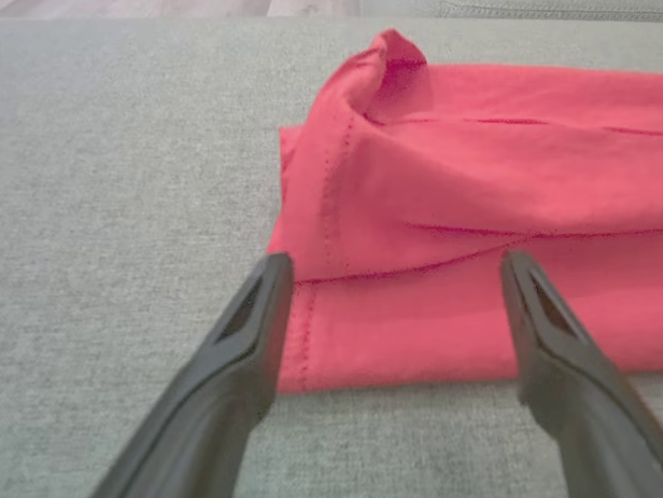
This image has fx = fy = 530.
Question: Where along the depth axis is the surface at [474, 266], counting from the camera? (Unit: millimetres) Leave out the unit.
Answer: 159

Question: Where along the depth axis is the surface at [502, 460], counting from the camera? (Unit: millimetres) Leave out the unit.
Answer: 128

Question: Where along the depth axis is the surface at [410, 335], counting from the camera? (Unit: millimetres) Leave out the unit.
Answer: 146

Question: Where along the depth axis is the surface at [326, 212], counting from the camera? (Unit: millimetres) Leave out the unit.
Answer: 144

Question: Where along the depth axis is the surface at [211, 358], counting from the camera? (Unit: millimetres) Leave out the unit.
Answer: 83

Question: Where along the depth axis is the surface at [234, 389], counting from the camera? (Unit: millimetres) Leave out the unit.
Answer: 79

